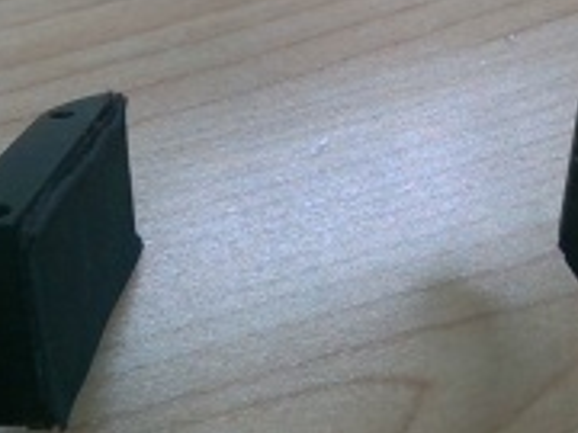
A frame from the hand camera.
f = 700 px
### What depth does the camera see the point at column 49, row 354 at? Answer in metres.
approximately 0.073 m

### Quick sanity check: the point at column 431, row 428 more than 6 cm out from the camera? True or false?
true

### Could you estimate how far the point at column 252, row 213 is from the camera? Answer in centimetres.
approximately 11.3 cm

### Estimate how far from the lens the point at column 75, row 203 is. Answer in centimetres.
approximately 7.6 cm

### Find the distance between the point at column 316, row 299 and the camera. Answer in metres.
approximately 0.109 m

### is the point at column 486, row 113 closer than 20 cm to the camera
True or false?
true

